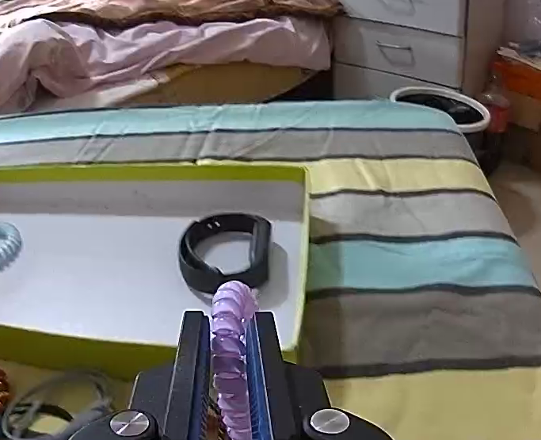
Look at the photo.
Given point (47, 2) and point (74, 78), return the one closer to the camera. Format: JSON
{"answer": "point (74, 78)"}
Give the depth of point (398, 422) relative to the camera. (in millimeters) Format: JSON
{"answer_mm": 196}
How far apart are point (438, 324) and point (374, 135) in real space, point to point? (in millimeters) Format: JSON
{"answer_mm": 219}
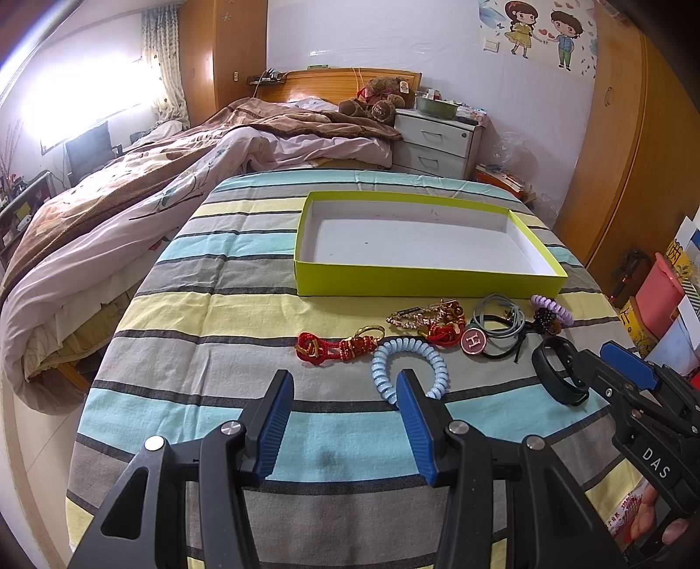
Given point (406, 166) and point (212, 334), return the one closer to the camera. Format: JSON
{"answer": "point (212, 334)"}
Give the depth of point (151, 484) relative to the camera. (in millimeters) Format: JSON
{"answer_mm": 45}
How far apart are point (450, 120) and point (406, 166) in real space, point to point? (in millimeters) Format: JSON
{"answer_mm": 344}
